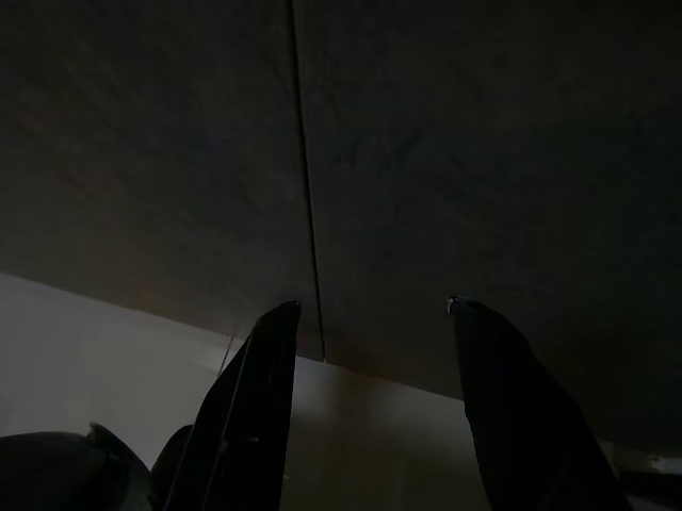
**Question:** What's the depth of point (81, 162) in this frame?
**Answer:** 10.8 in.

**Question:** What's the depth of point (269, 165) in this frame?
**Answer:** 8.7 in.

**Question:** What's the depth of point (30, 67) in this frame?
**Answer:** 7.9 in.

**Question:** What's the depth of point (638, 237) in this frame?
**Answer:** 7.4 in.

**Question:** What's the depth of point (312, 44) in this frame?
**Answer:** 5.7 in.

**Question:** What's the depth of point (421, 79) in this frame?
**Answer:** 5.7 in.

